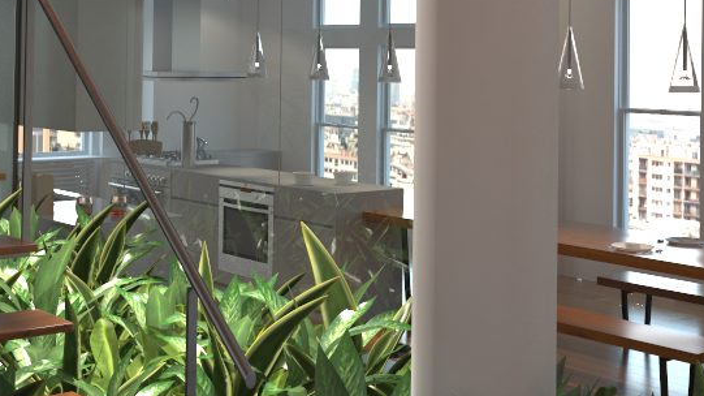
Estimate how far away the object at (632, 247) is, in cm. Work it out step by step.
Edge pixels: (610, 245), (653, 248)
Actual size ~ 22.8 cm
Size in the image = sqrt((653 - 610)**2 + (248 - 245)**2) = 43 px
Focal length ~ 1150 px
Depth = focal length * actual size / size in the image = 1150 * 22.8 / 43 = 609.8 cm
